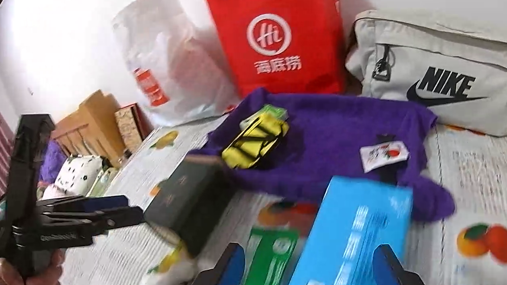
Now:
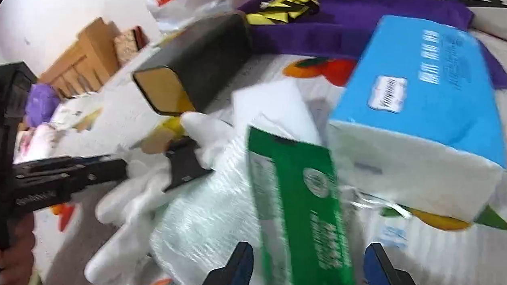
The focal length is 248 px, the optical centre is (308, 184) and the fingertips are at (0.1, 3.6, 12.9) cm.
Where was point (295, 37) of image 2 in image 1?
[266, 183]
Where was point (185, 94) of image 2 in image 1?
[184, 242]
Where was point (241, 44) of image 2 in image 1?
[224, 187]
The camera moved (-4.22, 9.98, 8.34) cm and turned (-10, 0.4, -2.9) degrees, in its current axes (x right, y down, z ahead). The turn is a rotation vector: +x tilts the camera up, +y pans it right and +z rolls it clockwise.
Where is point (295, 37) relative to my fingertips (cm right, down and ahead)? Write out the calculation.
Same point in image 1: (266, 183)
Lens distortion: too large to triangulate
Depth ≈ 23.5 cm
Right of the camera ≈ -1.5 cm
Down from the camera ≈ -16.0 cm
Offset = (right, down, depth) - fingertips = (-1.5, -16.0, 23.5) - (0.1, 3.6, 12.9) = (-1.6, -19.6, 10.6) cm
If I closed now, would that point be between the fingertips? no
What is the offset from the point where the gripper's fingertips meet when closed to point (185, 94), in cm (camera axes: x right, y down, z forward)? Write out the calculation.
Same point in image 1: (184, 242)
Lens distortion: too large to triangulate
Depth ≈ 19.3 cm
Right of the camera ≈ -11.1 cm
Down from the camera ≈ -8.1 cm
Offset = (right, down, depth) - fingertips = (-11.1, -8.1, 19.3) - (0.1, 3.6, 12.9) = (-11.2, -11.7, 6.4) cm
If I closed now, would that point be between the fingertips? no
